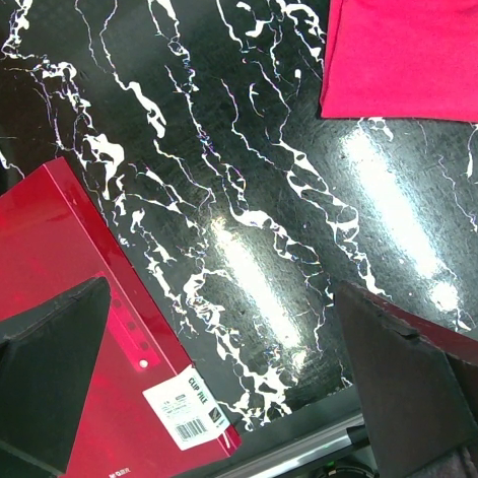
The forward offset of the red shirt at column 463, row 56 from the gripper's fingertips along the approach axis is 199 mm.
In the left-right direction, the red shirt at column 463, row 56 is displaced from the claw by 170 mm to the right.
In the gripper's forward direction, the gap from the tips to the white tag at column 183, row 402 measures 38 mm.
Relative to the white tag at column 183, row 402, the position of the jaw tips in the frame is higher.
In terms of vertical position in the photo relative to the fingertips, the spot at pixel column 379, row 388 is further down.
